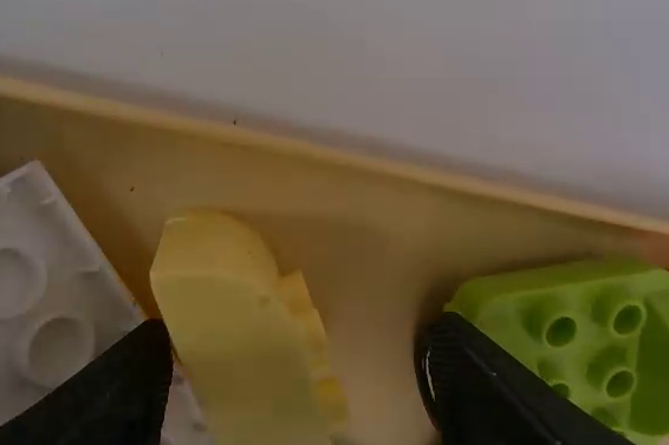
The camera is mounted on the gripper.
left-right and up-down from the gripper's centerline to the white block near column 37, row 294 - 51 millimeters left / 13 millimeters up.
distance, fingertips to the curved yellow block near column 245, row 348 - 18 millimeters.
